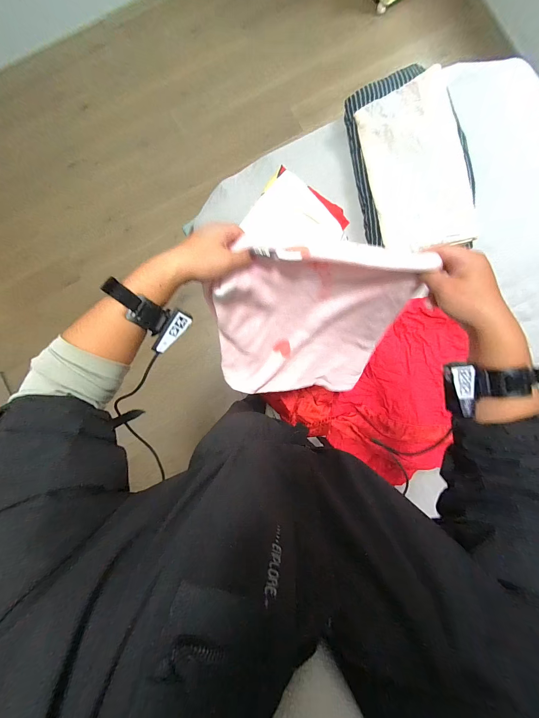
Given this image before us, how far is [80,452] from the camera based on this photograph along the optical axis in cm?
28.0

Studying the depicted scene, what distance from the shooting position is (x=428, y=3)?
1.56 meters

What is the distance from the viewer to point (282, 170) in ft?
2.67

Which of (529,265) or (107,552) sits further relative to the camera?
(529,265)

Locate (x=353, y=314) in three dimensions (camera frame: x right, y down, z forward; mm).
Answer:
(158, -83, 532)

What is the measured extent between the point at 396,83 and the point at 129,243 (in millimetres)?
1492

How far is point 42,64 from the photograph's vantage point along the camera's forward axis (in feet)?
5.17

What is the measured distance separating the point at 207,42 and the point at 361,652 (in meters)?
2.60

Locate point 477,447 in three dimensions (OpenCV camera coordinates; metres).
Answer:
(0.259, 0.111, 0.353)

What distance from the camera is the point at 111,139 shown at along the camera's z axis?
1.61 meters

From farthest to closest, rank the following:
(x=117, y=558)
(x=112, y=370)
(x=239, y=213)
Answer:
(x=239, y=213)
(x=112, y=370)
(x=117, y=558)

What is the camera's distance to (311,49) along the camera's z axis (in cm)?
170.6

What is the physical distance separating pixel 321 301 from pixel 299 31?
223.8cm

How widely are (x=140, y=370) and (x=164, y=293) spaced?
54.35 inches

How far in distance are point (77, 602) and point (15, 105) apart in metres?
2.49

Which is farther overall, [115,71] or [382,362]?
[115,71]

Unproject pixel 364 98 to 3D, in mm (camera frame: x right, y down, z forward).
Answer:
(348, -960, 1041)

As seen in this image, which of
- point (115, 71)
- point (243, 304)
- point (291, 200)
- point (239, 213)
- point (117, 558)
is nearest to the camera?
point (117, 558)

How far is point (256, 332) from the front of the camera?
582 mm

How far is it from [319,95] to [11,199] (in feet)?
6.13

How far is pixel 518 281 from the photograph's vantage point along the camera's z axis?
1.12 metres

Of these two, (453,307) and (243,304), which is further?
(243,304)

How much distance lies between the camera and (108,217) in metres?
1.61
